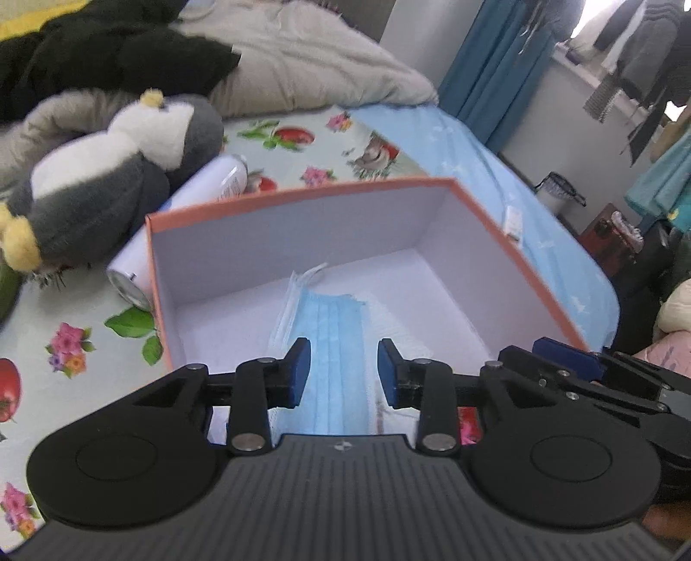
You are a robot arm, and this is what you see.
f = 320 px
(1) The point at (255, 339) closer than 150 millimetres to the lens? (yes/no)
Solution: no
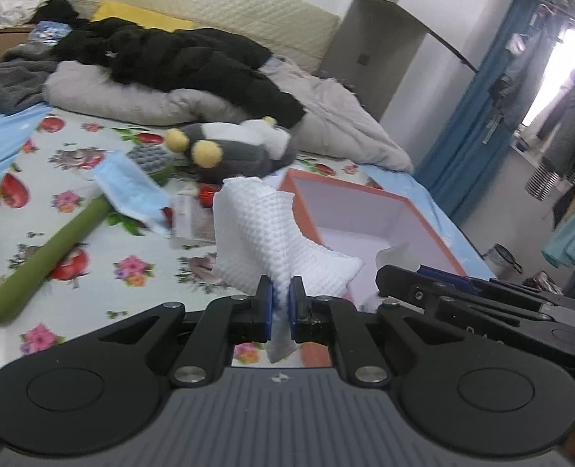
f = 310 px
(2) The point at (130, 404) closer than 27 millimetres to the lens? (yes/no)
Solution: no
